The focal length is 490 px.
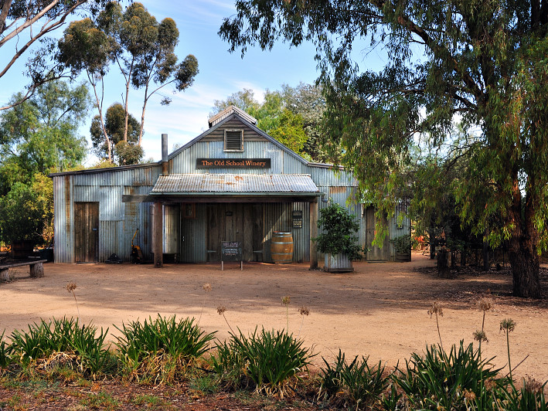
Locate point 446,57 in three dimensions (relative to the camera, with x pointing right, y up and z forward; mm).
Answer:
(2986, 2567, 8579)

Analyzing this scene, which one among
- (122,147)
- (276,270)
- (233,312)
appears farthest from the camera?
(122,147)

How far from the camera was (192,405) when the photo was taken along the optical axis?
4.05 meters

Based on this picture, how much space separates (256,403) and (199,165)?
15221 millimetres

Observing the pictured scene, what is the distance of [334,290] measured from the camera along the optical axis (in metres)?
11.5

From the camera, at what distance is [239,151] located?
738 inches

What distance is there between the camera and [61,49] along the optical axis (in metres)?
21.0

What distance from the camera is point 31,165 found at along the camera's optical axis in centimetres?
3364

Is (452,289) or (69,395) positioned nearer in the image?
(69,395)

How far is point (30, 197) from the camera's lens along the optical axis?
21102 millimetres

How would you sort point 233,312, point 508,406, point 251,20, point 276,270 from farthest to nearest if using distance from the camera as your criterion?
point 276,270 → point 251,20 → point 233,312 → point 508,406

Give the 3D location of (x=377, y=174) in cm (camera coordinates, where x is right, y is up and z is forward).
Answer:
(201, 61, 957)

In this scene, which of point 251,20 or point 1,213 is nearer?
point 251,20

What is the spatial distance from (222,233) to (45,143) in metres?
20.6

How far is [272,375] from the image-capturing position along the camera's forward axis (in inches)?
168

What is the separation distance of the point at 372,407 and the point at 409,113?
21.2ft

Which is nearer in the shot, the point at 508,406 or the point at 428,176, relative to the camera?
the point at 508,406

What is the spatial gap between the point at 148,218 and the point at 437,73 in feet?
42.5

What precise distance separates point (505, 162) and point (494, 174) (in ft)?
1.49

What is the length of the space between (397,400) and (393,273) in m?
11.8

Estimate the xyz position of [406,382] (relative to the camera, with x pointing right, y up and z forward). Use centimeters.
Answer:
(105, -140, 390)

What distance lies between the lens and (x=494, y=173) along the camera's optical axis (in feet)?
26.7

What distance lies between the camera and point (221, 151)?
61.6 feet
